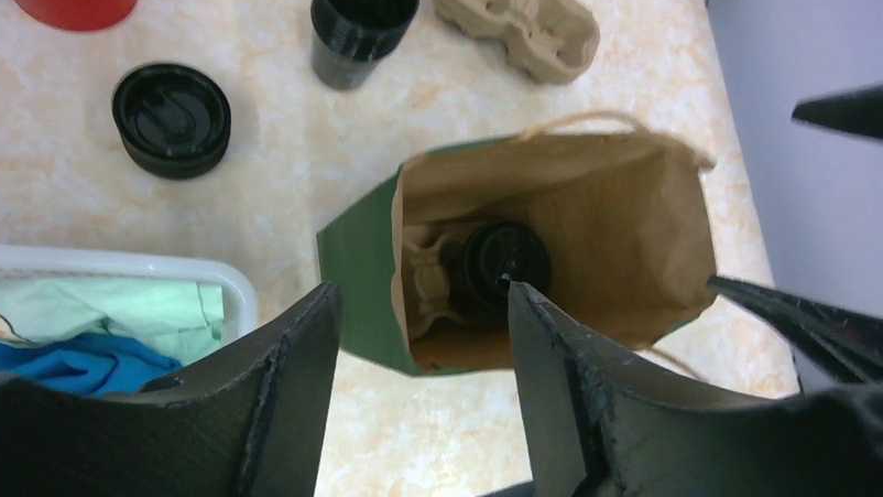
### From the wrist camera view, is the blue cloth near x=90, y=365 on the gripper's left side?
yes

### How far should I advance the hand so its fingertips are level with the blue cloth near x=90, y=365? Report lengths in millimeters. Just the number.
55

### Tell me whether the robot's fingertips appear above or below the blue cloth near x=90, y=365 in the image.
above

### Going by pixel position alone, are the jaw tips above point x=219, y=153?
no

